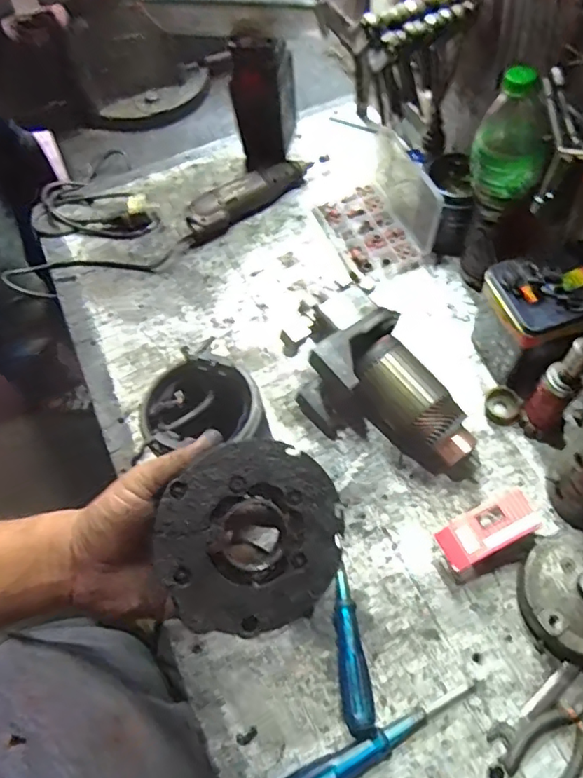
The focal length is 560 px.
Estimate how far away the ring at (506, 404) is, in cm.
64.8
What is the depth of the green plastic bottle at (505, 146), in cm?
58.9
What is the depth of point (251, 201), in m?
0.809
